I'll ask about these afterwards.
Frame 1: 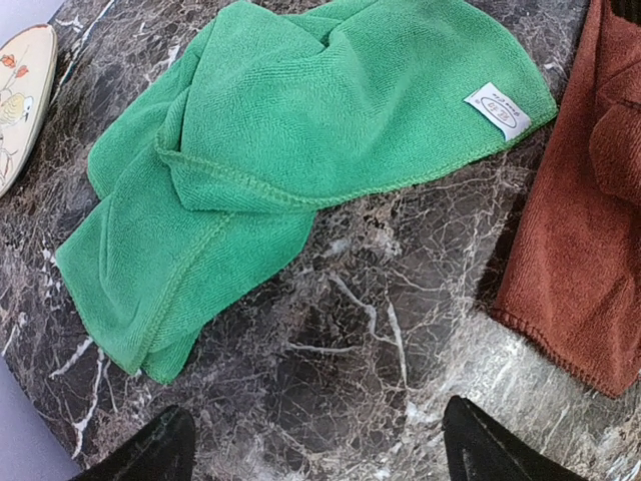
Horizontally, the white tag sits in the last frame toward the right.
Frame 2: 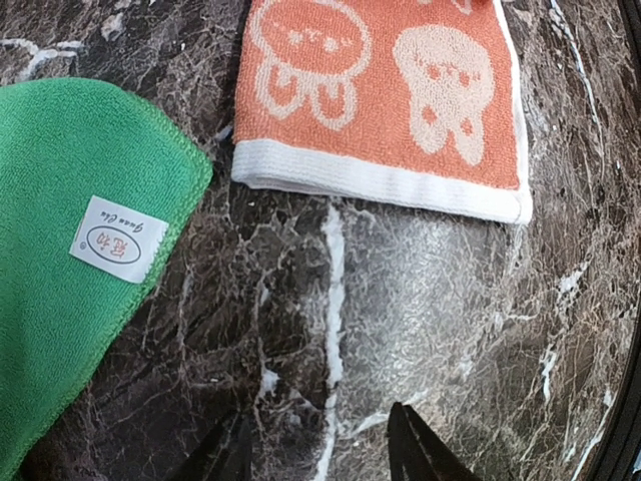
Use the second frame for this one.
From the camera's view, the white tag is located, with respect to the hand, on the left.
